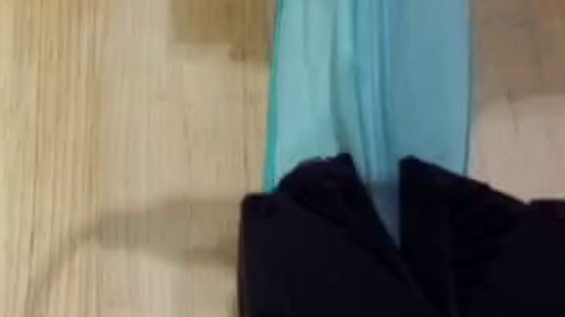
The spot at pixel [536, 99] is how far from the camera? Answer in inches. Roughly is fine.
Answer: Around 11 in.
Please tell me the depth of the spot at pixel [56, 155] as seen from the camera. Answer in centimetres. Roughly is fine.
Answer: Around 29 cm.
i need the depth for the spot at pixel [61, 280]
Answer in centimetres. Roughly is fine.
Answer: Around 28 cm.
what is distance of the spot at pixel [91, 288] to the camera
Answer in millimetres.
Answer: Around 277 mm.
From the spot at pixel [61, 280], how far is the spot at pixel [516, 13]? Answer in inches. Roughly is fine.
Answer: Around 10 in.
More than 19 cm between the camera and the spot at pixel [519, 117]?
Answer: Yep.
